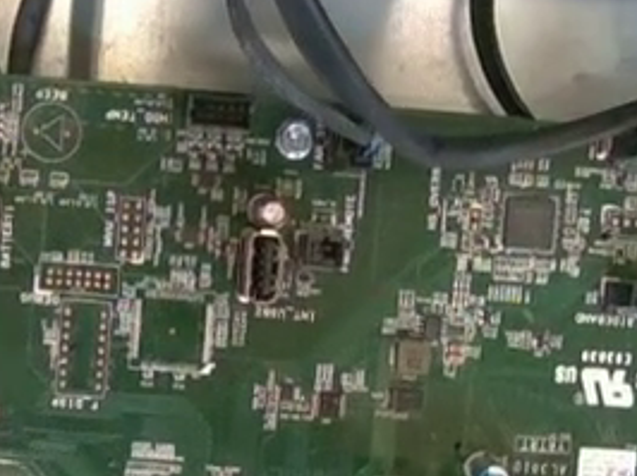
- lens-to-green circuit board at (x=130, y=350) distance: 0.195 m
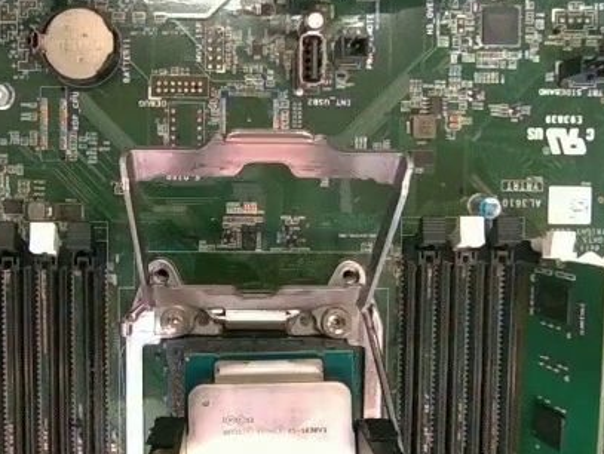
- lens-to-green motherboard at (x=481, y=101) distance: 0.179 m
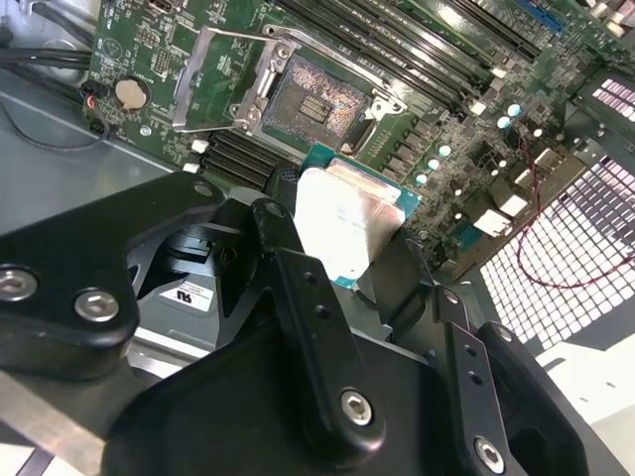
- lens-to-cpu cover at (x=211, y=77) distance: 0.258 m
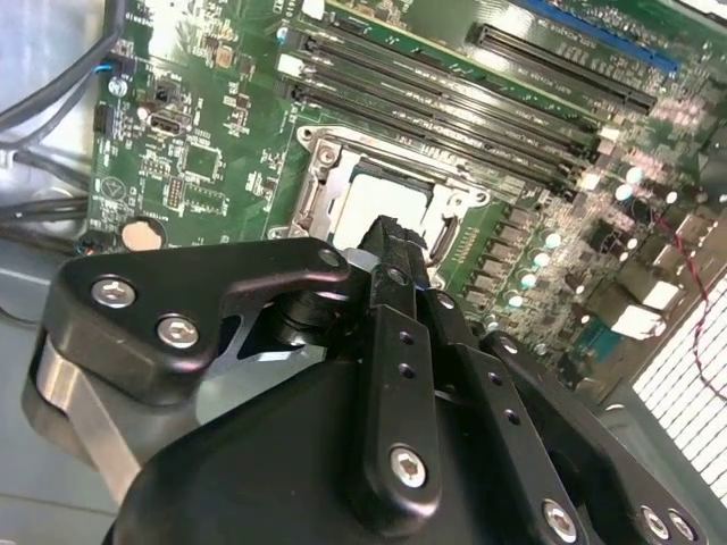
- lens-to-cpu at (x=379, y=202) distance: 0.225 m
